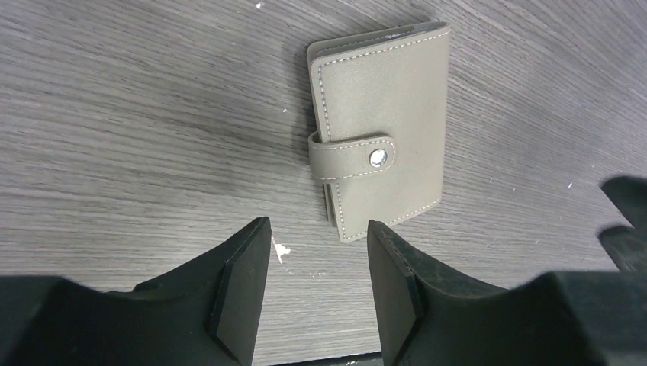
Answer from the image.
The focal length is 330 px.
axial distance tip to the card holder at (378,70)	2.0 in.
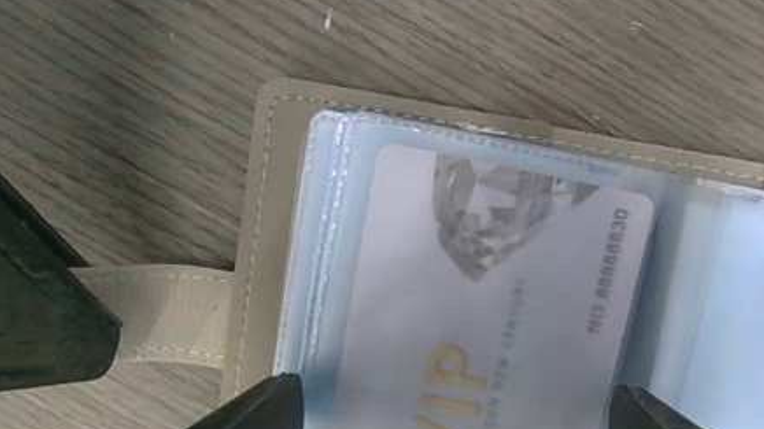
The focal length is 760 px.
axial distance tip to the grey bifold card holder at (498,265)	0.8 in.
